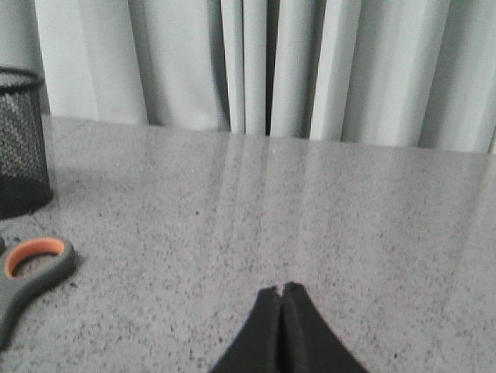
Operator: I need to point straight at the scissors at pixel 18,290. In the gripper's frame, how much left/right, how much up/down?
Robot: 144 millimeters left / 57 millimeters down
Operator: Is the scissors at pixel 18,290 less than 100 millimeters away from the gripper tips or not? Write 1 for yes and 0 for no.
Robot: 0
